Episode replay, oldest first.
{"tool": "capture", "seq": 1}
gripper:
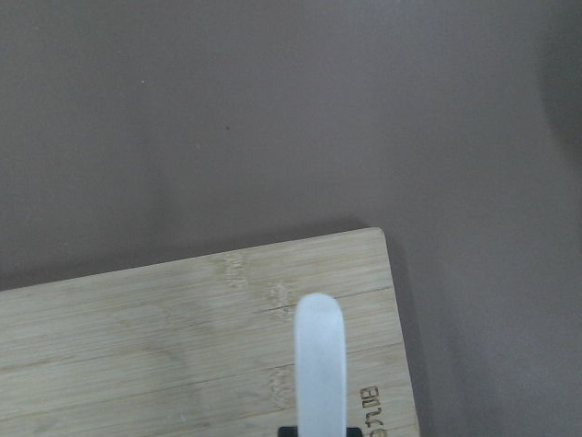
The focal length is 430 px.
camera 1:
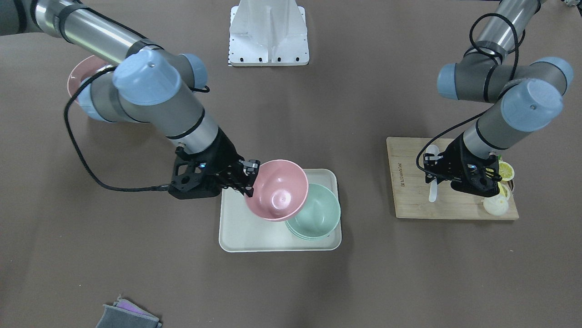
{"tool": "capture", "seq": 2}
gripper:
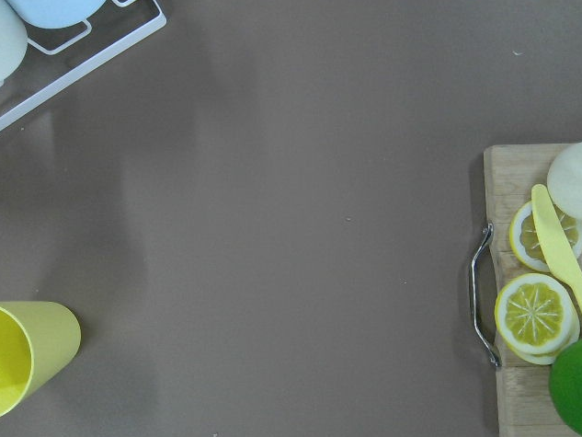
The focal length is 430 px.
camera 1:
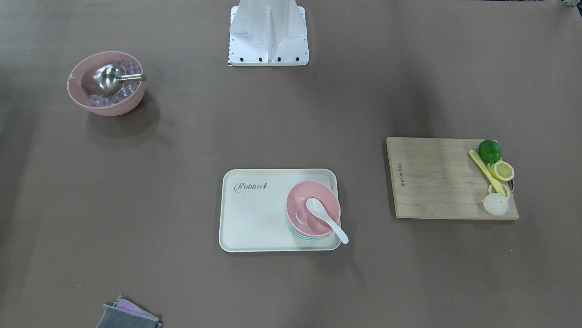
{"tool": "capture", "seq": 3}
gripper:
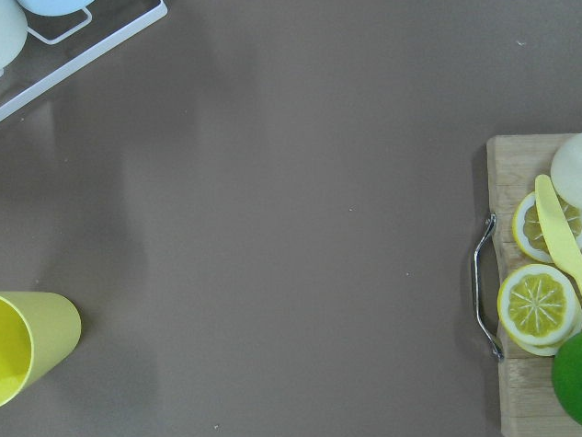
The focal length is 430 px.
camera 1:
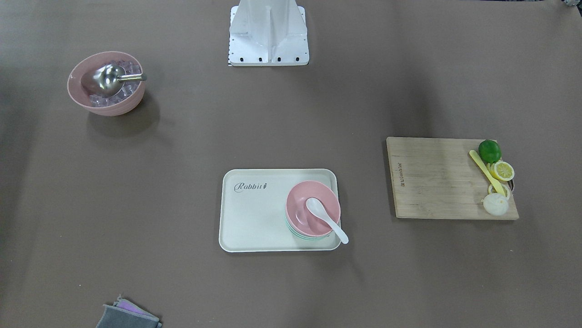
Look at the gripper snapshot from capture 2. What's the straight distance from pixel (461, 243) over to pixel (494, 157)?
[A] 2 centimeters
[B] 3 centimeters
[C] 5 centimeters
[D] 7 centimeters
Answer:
D
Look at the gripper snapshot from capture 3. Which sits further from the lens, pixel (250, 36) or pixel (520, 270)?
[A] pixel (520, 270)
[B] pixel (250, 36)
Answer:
B
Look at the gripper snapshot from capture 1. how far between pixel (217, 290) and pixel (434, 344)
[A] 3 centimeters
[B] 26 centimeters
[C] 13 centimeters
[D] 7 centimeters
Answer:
C
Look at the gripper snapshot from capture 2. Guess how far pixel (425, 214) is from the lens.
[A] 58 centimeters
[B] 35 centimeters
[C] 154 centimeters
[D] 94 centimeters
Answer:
B
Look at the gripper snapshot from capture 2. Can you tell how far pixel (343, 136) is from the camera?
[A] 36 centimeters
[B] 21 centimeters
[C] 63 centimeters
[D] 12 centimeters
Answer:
A
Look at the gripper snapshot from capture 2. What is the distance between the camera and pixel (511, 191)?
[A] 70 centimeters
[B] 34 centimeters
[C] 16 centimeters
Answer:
B
